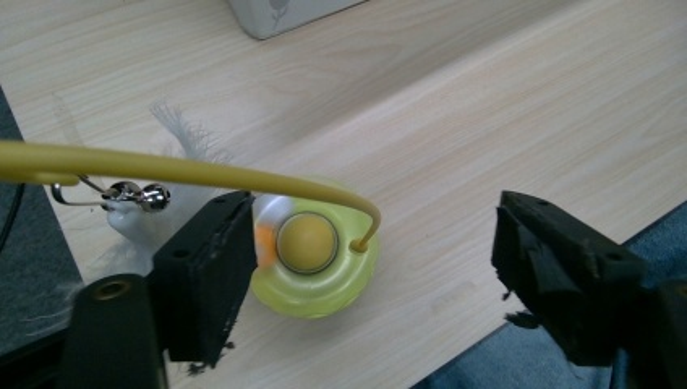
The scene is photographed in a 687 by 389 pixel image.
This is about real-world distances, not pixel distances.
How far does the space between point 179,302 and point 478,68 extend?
320 millimetres

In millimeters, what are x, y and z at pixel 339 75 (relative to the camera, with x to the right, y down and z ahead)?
(-4, -101, 297)

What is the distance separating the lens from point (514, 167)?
298mm

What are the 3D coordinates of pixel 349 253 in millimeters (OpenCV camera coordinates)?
(3, 35, 211)

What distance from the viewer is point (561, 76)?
32.2 centimetres

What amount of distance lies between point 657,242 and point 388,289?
11.50 inches

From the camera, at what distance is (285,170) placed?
0.274 m

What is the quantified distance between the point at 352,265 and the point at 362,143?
0.114 meters

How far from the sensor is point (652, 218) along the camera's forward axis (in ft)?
0.995

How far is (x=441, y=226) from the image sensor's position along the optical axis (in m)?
0.279

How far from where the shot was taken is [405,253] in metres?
0.271

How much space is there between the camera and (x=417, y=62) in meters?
0.308

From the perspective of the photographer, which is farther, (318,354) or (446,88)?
(446,88)

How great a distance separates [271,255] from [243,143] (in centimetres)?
10.8

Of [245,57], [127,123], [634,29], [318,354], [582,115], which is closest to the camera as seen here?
[318,354]

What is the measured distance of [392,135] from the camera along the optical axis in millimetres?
291

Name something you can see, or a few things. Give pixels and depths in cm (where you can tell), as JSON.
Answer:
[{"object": "dull yellow ball", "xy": [308, 242], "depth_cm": 20.5}, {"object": "curved yellow wire", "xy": [187, 169]}, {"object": "small metal bell", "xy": [128, 192]}]
